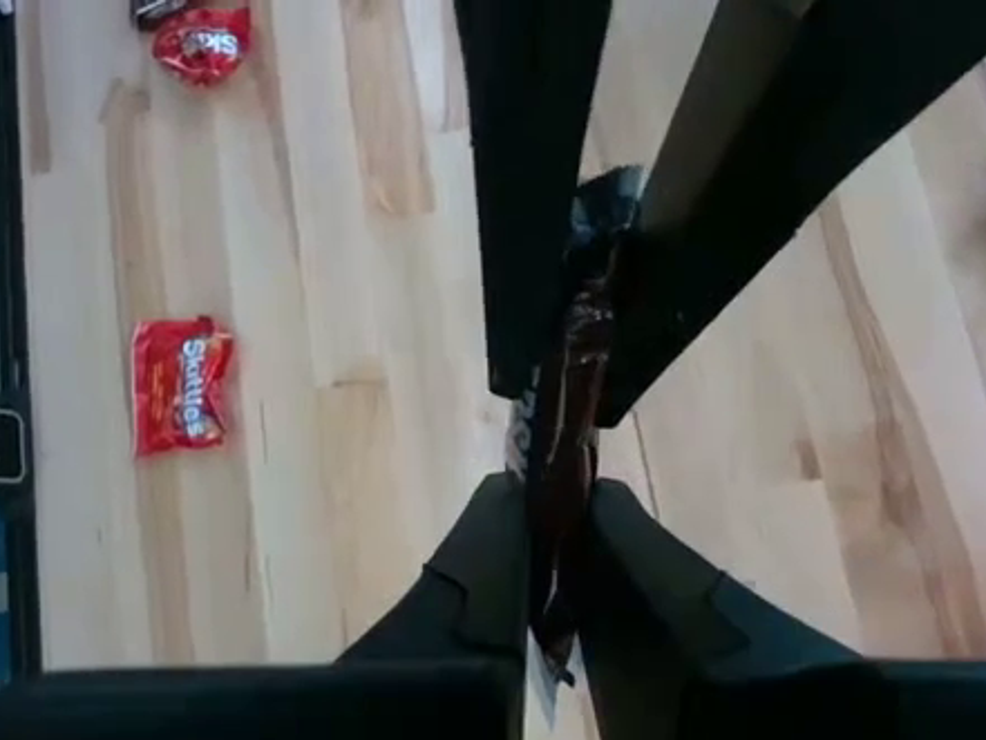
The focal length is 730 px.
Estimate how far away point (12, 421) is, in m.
0.430
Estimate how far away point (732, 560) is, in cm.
37.1
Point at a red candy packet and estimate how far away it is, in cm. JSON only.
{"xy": [179, 347], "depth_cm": 42.8}
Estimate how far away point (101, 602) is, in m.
0.421
